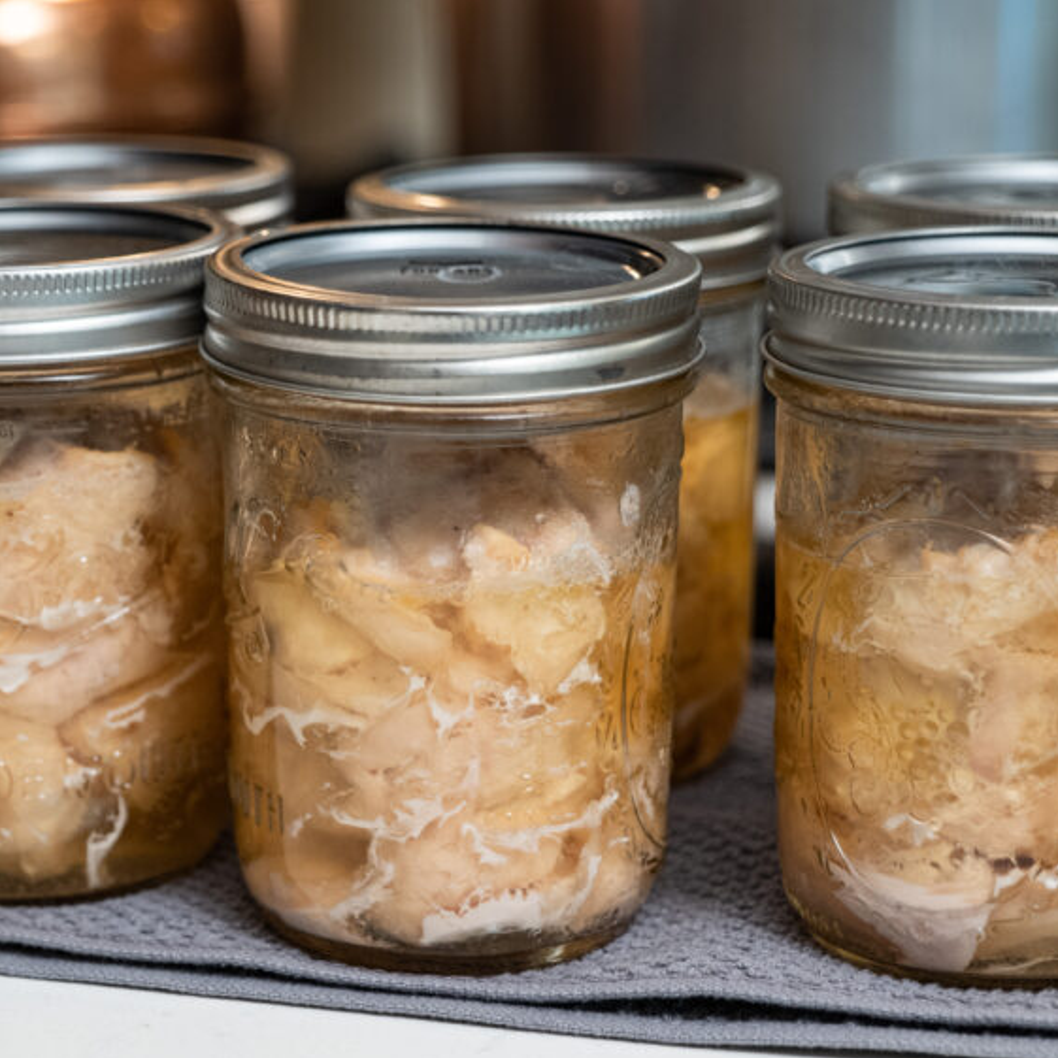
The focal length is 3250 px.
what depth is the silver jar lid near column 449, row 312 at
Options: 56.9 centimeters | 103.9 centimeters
56.9 centimeters
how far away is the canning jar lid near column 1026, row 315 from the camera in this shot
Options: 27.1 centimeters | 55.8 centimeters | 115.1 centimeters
55.8 centimeters
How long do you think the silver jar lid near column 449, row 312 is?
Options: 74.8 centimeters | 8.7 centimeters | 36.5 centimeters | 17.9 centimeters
8.7 centimeters
